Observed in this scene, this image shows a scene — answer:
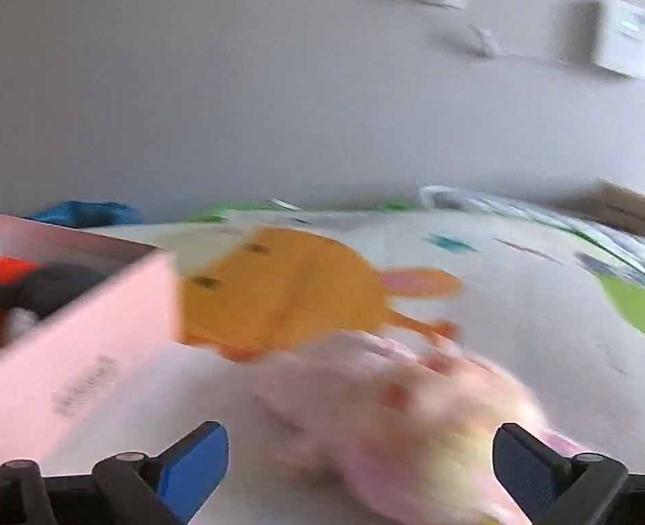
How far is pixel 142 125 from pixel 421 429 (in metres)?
1.080

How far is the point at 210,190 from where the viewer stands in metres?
1.121

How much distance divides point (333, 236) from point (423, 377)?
28.3 cm

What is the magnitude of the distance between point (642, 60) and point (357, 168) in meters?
0.665

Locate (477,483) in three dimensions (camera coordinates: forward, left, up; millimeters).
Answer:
(172, -57, -82)

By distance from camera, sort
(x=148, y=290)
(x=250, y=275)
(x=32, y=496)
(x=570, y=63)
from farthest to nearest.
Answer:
1. (x=570, y=63)
2. (x=250, y=275)
3. (x=148, y=290)
4. (x=32, y=496)

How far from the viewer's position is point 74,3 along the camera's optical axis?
39.76 inches

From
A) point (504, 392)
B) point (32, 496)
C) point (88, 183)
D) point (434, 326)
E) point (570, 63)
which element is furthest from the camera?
point (88, 183)

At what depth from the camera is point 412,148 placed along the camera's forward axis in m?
1.029

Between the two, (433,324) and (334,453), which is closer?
(334,453)

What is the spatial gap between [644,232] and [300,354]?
32.72 inches

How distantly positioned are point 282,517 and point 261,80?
3.149ft

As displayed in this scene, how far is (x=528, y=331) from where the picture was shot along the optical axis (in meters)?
0.349

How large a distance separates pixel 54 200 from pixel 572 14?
127.8 centimetres

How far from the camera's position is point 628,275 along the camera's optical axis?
57.5cm

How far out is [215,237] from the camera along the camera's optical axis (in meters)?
0.474

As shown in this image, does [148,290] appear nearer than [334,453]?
No

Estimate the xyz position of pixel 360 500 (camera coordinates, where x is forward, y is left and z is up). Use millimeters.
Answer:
(223, -17, -112)

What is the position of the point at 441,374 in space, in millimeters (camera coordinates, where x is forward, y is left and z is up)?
(202, -48, -45)

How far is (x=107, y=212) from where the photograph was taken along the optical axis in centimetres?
113.2

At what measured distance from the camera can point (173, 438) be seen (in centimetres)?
25.1

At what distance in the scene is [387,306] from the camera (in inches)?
15.00
